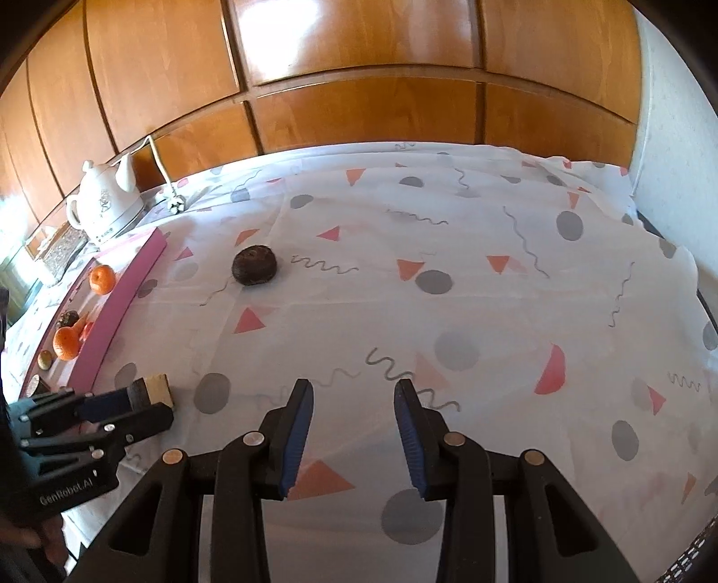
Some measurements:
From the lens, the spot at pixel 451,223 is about 10.2 in away.
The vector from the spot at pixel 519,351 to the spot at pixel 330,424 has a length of 5.1 in.
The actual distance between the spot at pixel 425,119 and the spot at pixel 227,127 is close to 13.6 in.
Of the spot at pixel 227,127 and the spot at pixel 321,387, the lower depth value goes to the spot at pixel 321,387.
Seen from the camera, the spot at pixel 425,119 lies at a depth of 14.0 in.
